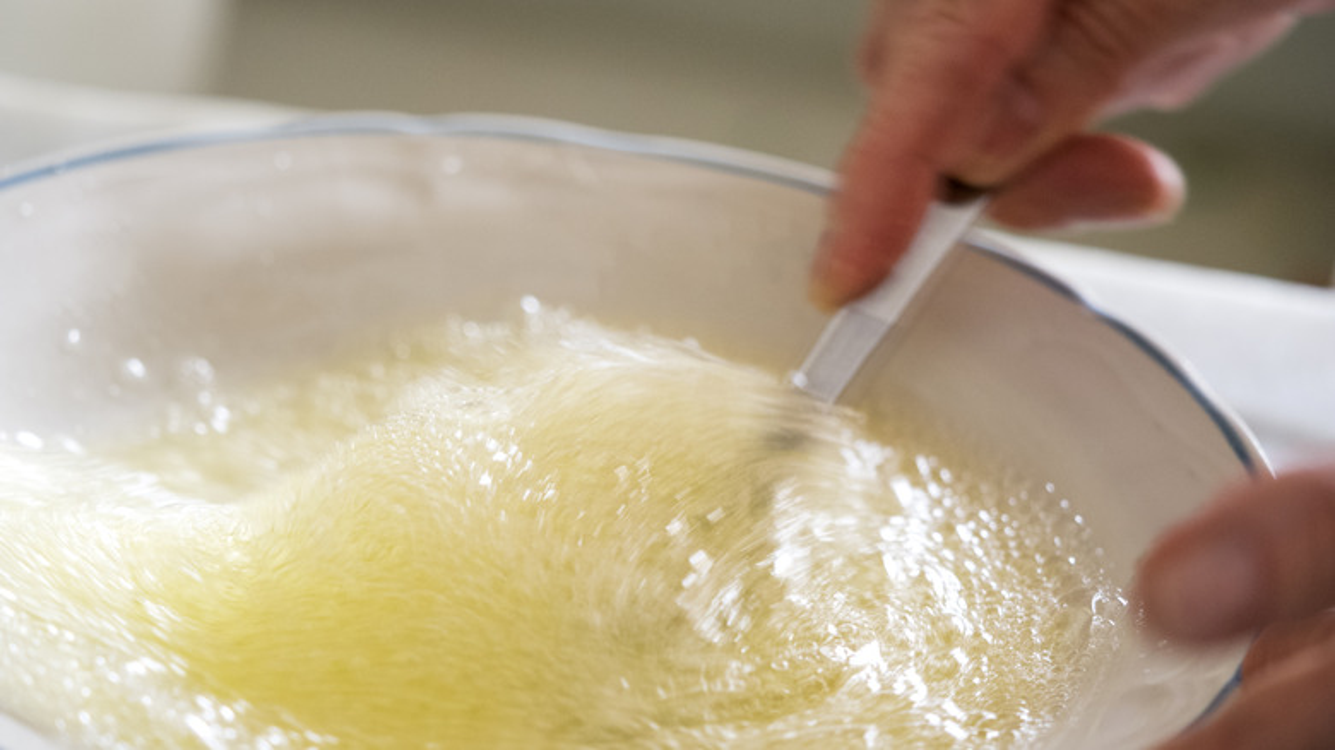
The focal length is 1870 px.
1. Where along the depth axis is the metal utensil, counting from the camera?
42 cm.
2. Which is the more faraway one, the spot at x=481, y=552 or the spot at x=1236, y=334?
The spot at x=1236, y=334.
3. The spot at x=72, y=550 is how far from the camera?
38 cm.
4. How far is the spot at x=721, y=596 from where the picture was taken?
39 cm.
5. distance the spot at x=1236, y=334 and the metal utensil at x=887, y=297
16 cm.
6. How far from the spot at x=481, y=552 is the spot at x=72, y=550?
8 cm.
